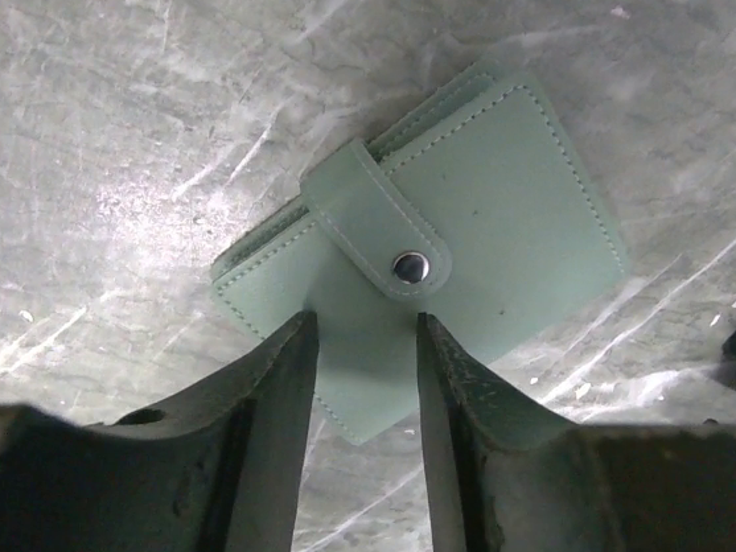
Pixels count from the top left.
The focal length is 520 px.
The spot at (226, 524) appears at a camera distance of 71 mm.
Looking through the camera, the spot at (176, 251) is about 158 mm away.
The spot at (711, 470) and the spot at (706, 322) are 180 mm apart.
Along the camera's viewing axis, the spot at (711, 470) is 30 mm out.
The spot at (225, 334) is at a depth of 171 mm.
The spot at (49, 37) lies at roughly 132 mm from the camera.
The photo places the spot at (591, 252) at a depth of 148 mm.
Relative to the camera, the spot at (706, 322) sits at a depth of 179 mm.
